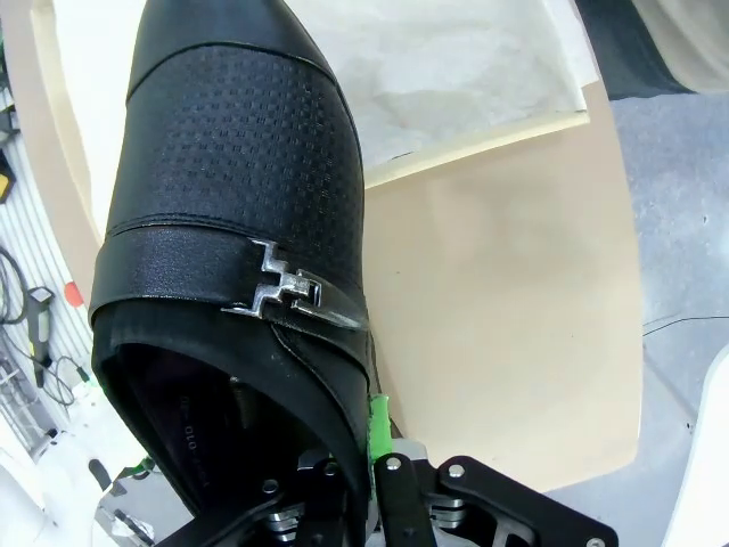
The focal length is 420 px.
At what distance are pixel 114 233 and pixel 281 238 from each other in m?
0.043

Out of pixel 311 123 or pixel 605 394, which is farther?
pixel 605 394

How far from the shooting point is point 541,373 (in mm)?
358

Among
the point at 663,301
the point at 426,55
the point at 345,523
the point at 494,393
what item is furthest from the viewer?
the point at 663,301

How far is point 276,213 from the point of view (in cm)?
9.7

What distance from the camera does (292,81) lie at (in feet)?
0.344

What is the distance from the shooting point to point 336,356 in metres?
0.099

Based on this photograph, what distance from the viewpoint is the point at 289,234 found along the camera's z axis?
0.098m

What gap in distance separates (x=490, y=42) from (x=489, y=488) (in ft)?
0.988

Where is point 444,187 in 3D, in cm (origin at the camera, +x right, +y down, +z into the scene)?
(7.1, -8.0, 32.2)

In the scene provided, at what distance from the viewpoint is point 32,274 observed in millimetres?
581

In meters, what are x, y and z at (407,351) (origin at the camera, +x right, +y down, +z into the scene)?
(0.049, 0.062, 0.392)

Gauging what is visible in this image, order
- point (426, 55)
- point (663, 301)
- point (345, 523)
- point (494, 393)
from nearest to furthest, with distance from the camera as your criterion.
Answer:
point (345, 523) < point (426, 55) < point (494, 393) < point (663, 301)

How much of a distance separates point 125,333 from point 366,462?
0.212 ft

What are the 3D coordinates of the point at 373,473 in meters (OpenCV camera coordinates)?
(0.004, 0.047, 0.098)

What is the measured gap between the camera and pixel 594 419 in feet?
1.177

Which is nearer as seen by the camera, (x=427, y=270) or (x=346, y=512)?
(x=346, y=512)

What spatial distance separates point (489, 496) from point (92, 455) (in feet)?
2.057

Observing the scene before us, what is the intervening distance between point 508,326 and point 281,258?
302mm

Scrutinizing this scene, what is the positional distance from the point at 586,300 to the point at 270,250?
0.314 metres

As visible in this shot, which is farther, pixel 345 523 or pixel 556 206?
pixel 556 206

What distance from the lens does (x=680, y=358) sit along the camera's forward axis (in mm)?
1119

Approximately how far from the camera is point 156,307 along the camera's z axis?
0.081m
